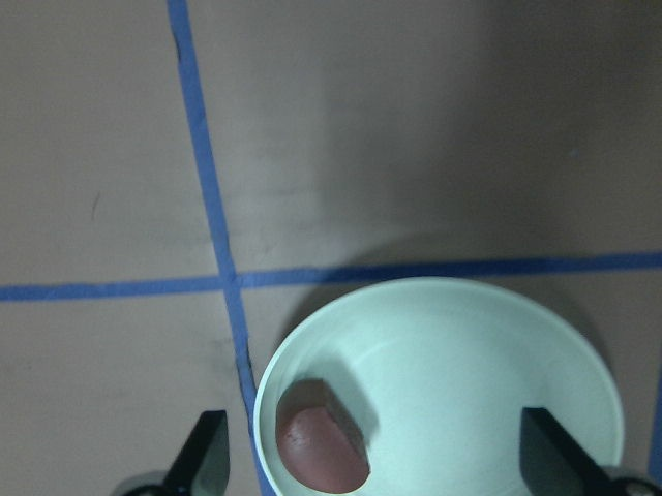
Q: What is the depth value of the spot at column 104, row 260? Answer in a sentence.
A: From the lens, the spot at column 104, row 260 is about 280 mm away.
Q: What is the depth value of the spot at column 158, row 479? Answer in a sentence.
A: From the lens, the spot at column 158, row 479 is about 327 mm away.
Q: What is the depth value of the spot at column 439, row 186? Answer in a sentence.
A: From the lens, the spot at column 439, row 186 is about 244 mm away.
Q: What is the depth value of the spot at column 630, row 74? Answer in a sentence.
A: From the lens, the spot at column 630, row 74 is about 218 mm away.
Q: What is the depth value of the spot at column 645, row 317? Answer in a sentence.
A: From the lens, the spot at column 645, row 317 is about 254 mm away.
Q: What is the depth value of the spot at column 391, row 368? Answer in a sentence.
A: From the lens, the spot at column 391, row 368 is about 278 mm away.
